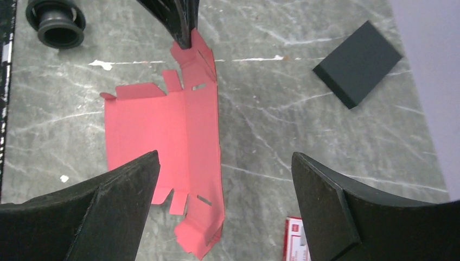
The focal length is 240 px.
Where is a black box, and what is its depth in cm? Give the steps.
Position in the image: (358, 63)
Edges: (340, 45), (376, 83)
Size in pixels = sqrt((376 - 340)^2 + (83 - 45)^2) = 52 px
Real size ≈ 9.7 cm
Depth = focal length * real size / size in pixels = 240 * 9.7 / 52 = 44.8 cm
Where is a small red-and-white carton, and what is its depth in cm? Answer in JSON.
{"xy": [296, 247], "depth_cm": 34.3}
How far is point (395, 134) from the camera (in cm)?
43.8
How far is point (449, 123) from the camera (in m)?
0.423
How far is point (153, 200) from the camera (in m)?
0.293
